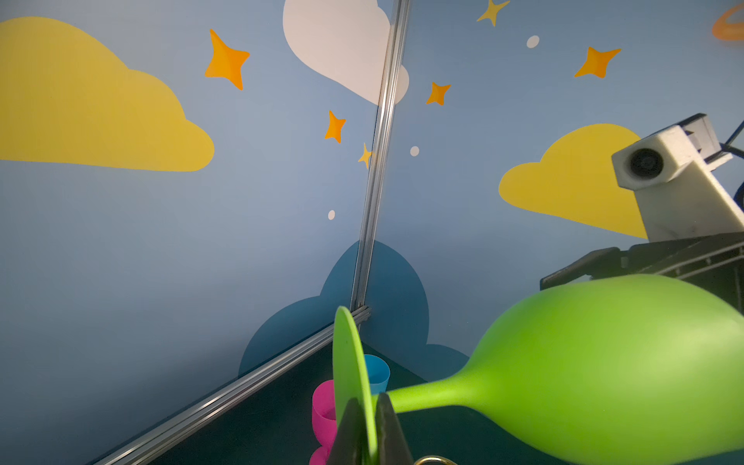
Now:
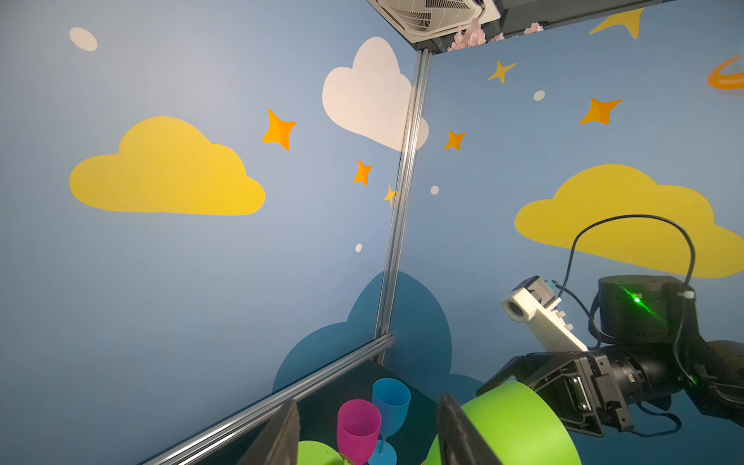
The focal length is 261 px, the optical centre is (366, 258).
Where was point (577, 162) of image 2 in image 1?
[568, 120]
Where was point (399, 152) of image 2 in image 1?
[376, 106]
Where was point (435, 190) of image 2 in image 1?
[415, 150]
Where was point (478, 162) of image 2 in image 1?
[463, 119]
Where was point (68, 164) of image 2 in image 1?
out of view
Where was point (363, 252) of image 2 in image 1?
[336, 220]
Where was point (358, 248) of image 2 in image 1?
[331, 215]
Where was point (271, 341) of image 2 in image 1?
[234, 320]
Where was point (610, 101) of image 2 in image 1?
[608, 50]
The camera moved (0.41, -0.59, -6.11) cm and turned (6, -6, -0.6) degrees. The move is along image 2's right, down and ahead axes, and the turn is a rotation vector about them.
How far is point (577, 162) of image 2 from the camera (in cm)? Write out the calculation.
Match in image 1: (568, 120)
Lens distortion: small, but non-square pixels can throw off triangulation
Depth ≈ 56.3 cm
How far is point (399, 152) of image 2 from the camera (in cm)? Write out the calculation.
Match in image 1: (376, 106)
Lens distortion: small, but non-square pixels can throw off triangulation
Depth ≈ 78.3 cm
